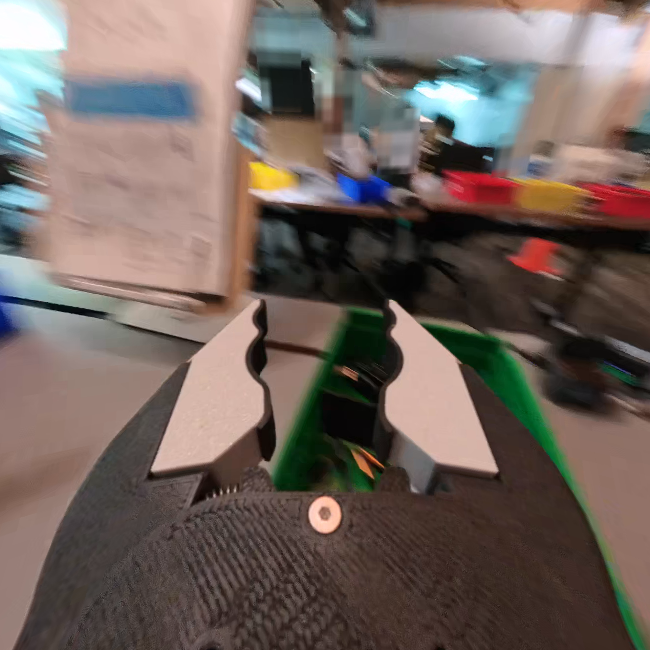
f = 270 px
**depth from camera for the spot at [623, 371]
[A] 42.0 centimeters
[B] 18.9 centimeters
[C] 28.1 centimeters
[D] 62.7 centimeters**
[A] 42.0 centimeters

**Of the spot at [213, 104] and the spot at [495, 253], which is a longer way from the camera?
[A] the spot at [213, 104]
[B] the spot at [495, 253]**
[B] the spot at [495, 253]

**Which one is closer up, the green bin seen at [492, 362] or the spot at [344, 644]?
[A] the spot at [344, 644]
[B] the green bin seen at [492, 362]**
[A] the spot at [344, 644]

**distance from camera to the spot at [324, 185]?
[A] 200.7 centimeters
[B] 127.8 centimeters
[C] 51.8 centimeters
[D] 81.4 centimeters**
[A] 200.7 centimeters

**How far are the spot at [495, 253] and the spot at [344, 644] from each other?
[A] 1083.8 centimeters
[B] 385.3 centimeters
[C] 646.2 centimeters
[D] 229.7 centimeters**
[B] 385.3 centimeters

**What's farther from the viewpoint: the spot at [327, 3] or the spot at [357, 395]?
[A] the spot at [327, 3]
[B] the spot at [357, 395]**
[A] the spot at [327, 3]

